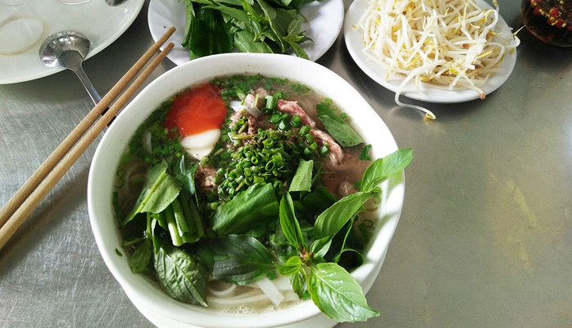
### How much extra depth does the metal spoon seen at [69, 56] have over point [250, 254] (centimetres)? Tell me briefly.
My estimate is 11.8 centimetres.

### How much extra depth does the raw egg yolk seen at [197, 111] have over the green herb seen at [239, 259] (centimetres)? Tell me briefly.
My estimate is 6.3 centimetres.

### How much extra depth does point [439, 66] have over the basil sprig seen at [328, 226] (centimetres)? Tell me briefly.
My estimate is 13.8 centimetres.

### How much extra depth does point [356, 25] have over point [407, 255] (centimetres)? Tell me briefly.
My estimate is 7.3 centimetres.

